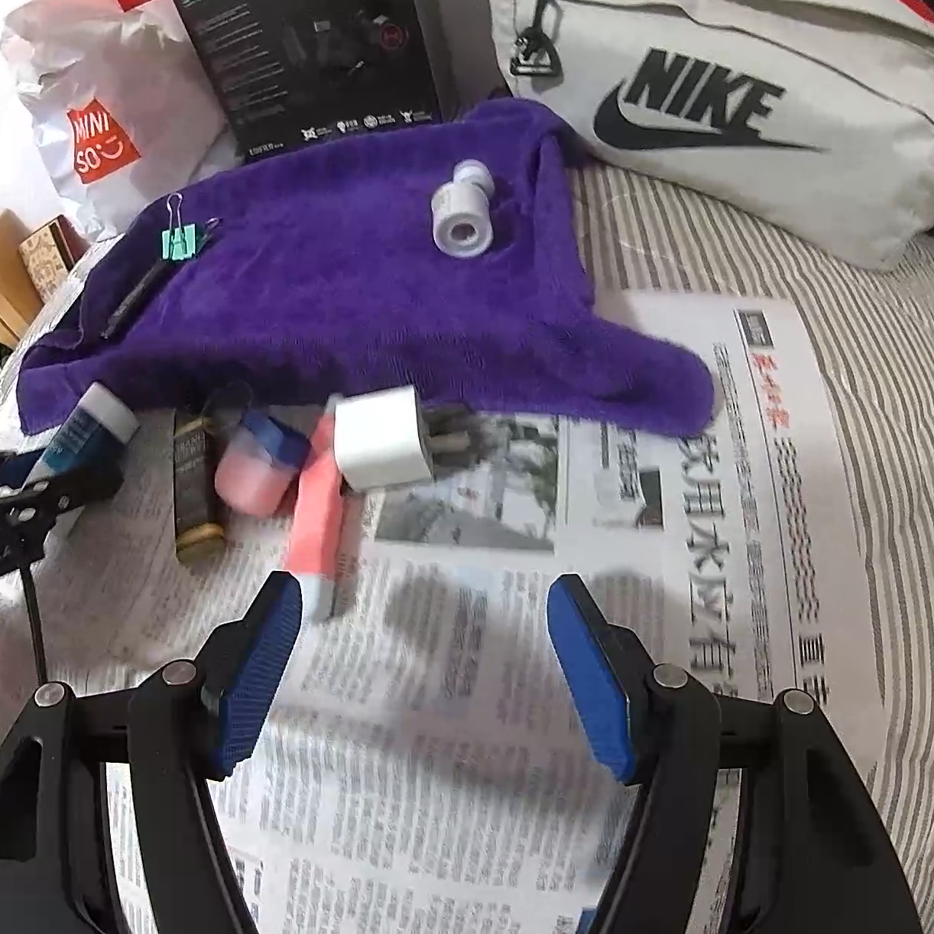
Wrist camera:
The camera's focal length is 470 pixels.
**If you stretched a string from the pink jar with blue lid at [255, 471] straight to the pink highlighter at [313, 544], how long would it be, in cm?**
around 3.4 centimetres

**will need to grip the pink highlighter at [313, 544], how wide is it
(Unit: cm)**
around 1.7 centimetres

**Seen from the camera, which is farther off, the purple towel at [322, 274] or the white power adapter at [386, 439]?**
the purple towel

